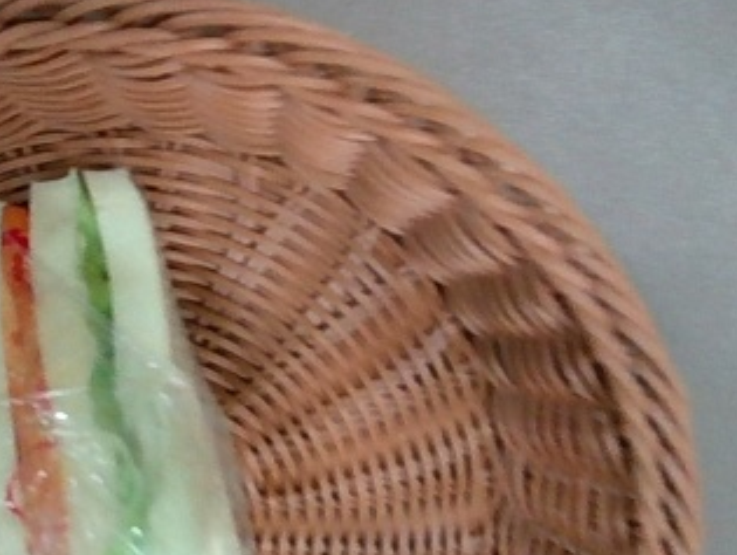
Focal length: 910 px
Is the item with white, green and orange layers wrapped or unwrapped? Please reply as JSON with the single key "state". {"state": "wrapped"}
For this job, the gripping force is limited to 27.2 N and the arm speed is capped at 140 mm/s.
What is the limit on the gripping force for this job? 27.2 N
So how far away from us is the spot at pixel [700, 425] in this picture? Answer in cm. 29.1 cm
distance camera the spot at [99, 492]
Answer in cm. 19.1 cm
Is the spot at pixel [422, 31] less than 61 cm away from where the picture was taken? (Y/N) Y
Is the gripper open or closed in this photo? No part of the gripper is visible, so its state cannot be determined.
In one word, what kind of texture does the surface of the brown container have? Woven
